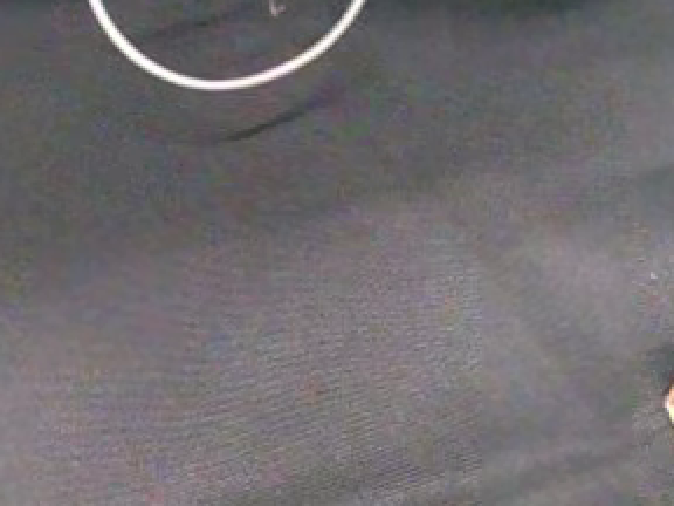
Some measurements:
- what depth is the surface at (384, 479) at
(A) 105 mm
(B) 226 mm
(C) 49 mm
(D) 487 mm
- (B) 226 mm
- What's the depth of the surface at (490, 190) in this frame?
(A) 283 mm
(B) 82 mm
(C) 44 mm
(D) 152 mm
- (A) 283 mm
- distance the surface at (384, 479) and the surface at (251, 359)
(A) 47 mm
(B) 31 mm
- (A) 47 mm
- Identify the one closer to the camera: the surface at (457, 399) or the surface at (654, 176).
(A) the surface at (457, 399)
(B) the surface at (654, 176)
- (A) the surface at (457, 399)
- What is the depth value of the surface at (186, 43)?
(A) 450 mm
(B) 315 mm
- (B) 315 mm
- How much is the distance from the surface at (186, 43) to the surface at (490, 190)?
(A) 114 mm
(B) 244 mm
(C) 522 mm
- (A) 114 mm
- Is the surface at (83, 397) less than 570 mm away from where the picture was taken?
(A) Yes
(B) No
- (A) Yes
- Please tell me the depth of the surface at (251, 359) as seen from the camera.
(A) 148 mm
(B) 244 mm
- (B) 244 mm
